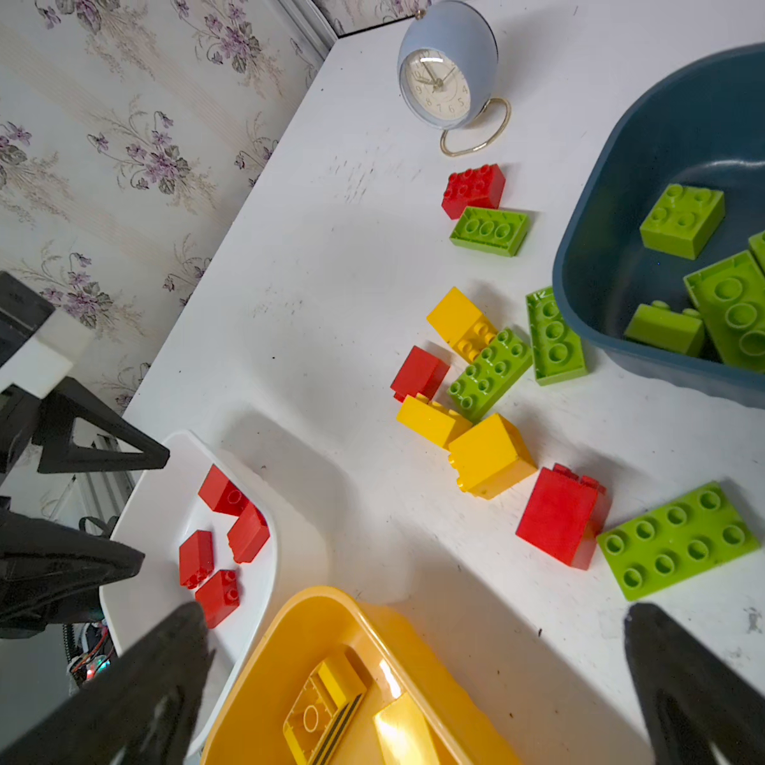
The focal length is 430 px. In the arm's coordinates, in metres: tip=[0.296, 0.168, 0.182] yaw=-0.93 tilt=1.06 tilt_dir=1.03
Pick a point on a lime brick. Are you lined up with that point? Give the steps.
Lime brick: at (755, 338)
Going straight down, the gripper lands at: (599, 617)
Error right in the image: about 0.101 m
Error up in the image: about 0.117 m
Image right, in the arm's axes = (cos(yaw), sin(yaw)) = (cos(-0.93), sin(-0.93)) = (0.598, -0.802)
Image up, in the arm's axes = (-sin(yaw), cos(yaw)) = (0.802, 0.598)
Move = error right * image right + error up * image up = 0.101 * (0.598, -0.802) + 0.117 * (0.802, 0.598) = (0.154, -0.011) m
Target = tip + move = (0.296, 0.168) + (0.154, -0.011) = (0.450, 0.157) m
Length of the move = sqrt(0.154^2 + (-0.011)^2) = 0.154 m
Lined up (within 0.02 m)? 0.154 >= 0.02, so no
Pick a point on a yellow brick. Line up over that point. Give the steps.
Yellow brick: at (491, 460)
Going straight down, the gripper lands at: (599, 617)
Error right in the image: about -0.039 m
Error up in the image: about 0.078 m
Image right, in the arm's axes = (cos(yaw), sin(yaw)) = (cos(-0.93), sin(-0.93)) = (0.598, -0.802)
Image up, in the arm's axes = (-sin(yaw), cos(yaw)) = (0.802, 0.598)
Move = error right * image right + error up * image up = -0.039 * (0.598, -0.802) + 0.078 * (0.802, 0.598) = (0.039, 0.078) m
Target = tip + move = (0.296, 0.168) + (0.039, 0.078) = (0.335, 0.246) m
Length of the move = sqrt(0.039^2 + 0.078^2) = 0.087 m
Lined up before the move (within 0.02 m)? 0.087 >= 0.02, so no
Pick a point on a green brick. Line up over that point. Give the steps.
Green brick: at (687, 537)
Going straight down, the gripper lands at: (599, 617)
Error right in the image: about 0.049 m
Error up in the image: about 0.032 m
Image right, in the arm's axes = (cos(yaw), sin(yaw)) = (cos(-0.93), sin(-0.93)) = (0.598, -0.802)
Image up, in the arm's axes = (-sin(yaw), cos(yaw)) = (0.802, 0.598)
Move = error right * image right + error up * image up = 0.049 * (0.598, -0.802) + 0.032 * (0.802, 0.598) = (0.055, -0.020) m
Target = tip + move = (0.296, 0.168) + (0.055, -0.020) = (0.351, 0.148) m
Length of the move = sqrt(0.055^2 + (-0.020)^2) = 0.059 m
Lined up before the move (within 0.02 m)? 0.059 >= 0.02, so no
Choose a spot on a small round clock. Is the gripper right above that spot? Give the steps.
Small round clock: at (449, 49)
Going straight down, the gripper lands at: (599, 617)
Error right in the image: about -0.024 m
Error up in the image: about 0.386 m
Image right, in the arm's axes = (cos(yaw), sin(yaw)) = (cos(-0.93), sin(-0.93)) = (0.598, -0.802)
Image up, in the arm's axes = (-sin(yaw), cos(yaw)) = (0.802, 0.598)
Move = error right * image right + error up * image up = -0.024 * (0.598, -0.802) + 0.386 * (0.802, 0.598) = (0.295, 0.250) m
Target = tip + move = (0.296, 0.168) + (0.295, 0.250) = (0.591, 0.418) m
Length of the move = sqrt(0.295^2 + 0.250^2) = 0.387 m
Lined up (within 0.02 m)? 0.387 >= 0.02, so no
